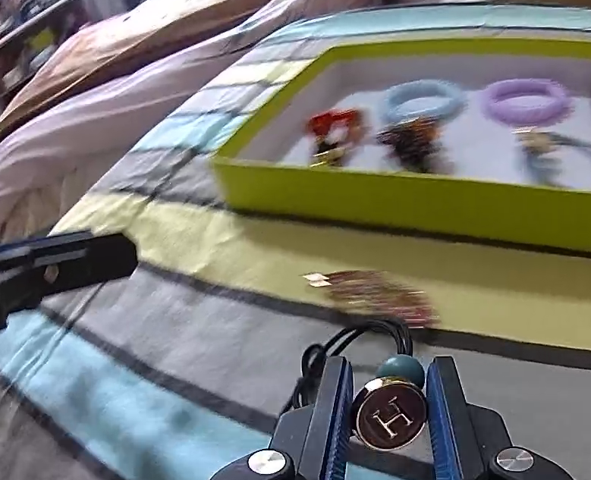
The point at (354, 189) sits 20.0 cm from the camera.
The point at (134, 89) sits 69.2 cm from the camera.
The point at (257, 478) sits 7.4 cm from the camera.
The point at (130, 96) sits 68.9 cm from the camera.
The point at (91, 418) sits 18.7 cm from the camera.
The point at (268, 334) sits 19.0 cm from the camera.
